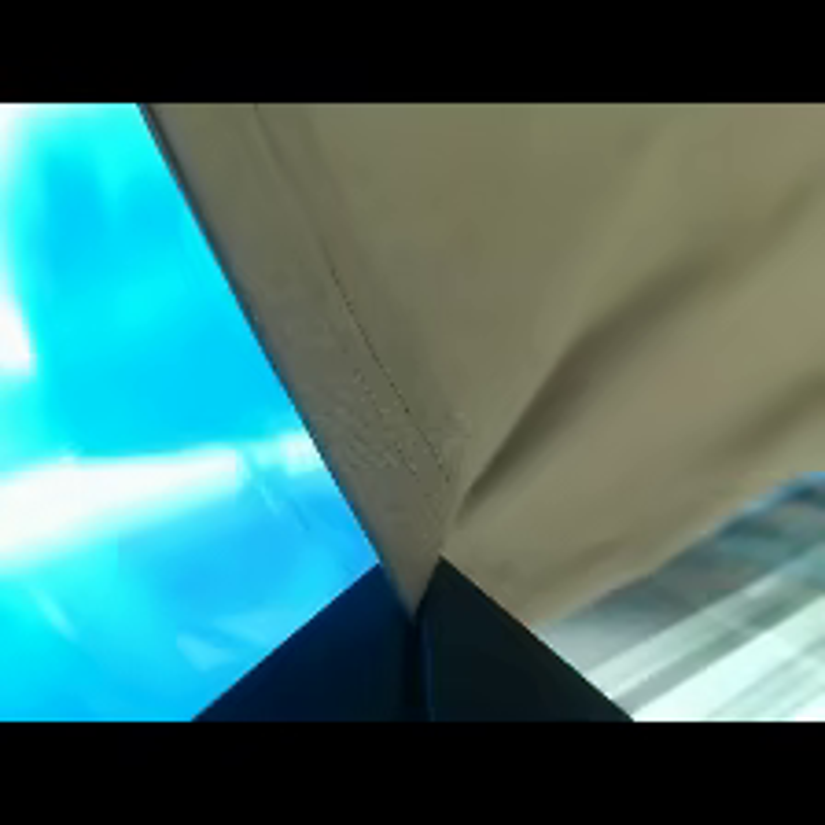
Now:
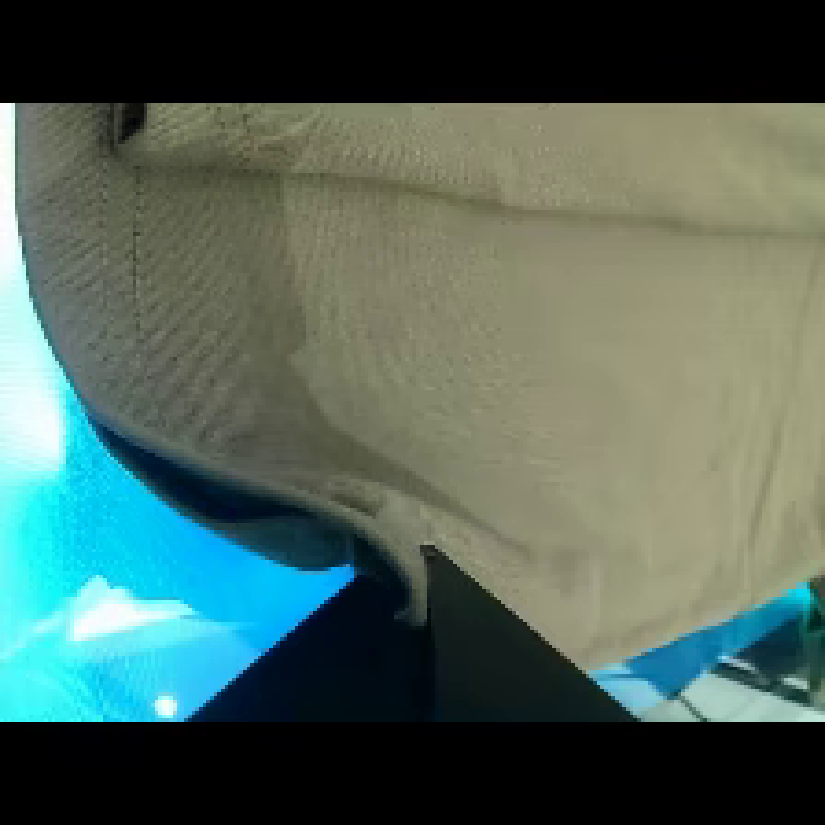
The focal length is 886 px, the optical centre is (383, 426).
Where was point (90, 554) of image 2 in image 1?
[90, 448]
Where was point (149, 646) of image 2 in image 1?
[157, 511]
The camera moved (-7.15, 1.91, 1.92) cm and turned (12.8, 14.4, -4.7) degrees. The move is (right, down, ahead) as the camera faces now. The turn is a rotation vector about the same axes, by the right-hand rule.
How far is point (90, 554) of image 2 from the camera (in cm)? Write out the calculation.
Match in image 1: (90, 448)
Lens distortion: small
Without the rotation = (90, 448) rotated by (-12.8, -14.4, 4.7) degrees = (-210, 629)
Disparity in x = -210 - 90 = -300 px
Pixels from centre = -210 - 383 = -593 px
Depth = (focal length * move right - pixels from centre * move ahead) / disparity = (886 * (-7.15) - (-593) * 1.92) / (-300) = (-6334.9 - (-1138.56)) / (-300) = -5196.34 / (-300) = 17.3 cm
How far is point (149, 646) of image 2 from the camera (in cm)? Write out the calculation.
Match in image 1: (157, 511)
Lens distortion: small
Without the rotation = (157, 511) rotated by (-12.8, -14.4, 4.7) degrees = (-138, 708)
Disparity in x = -138 - 149 = -287 px
Pixels from centre = -138 - 383 = -521 px
Depth = (focal length * move right - pixels from centre * move ahead) / disparity = (886 * (-7.15) - (-521) * 1.92) / (-287) = (-6334.9 - (-1000.32)) / (-287) = -5334.58 / (-287) = 18.6 cm
